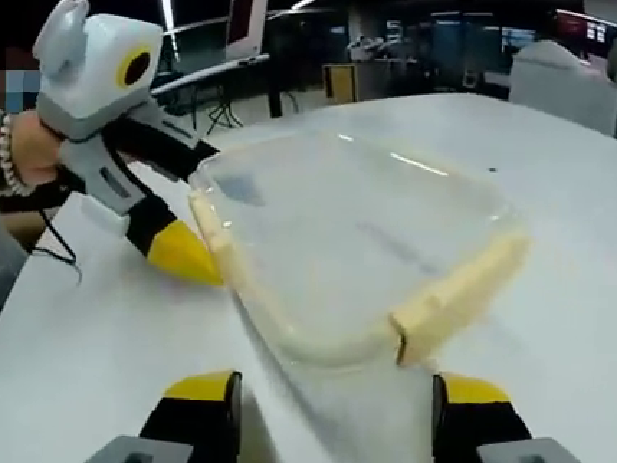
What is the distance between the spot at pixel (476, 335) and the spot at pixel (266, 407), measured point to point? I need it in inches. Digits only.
4.3
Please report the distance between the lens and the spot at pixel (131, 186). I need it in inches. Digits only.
6.0
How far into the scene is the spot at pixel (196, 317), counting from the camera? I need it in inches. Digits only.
6.7
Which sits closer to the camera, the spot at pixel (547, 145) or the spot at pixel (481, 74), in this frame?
spot at pixel (547, 145)
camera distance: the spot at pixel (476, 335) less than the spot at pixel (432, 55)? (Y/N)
Y
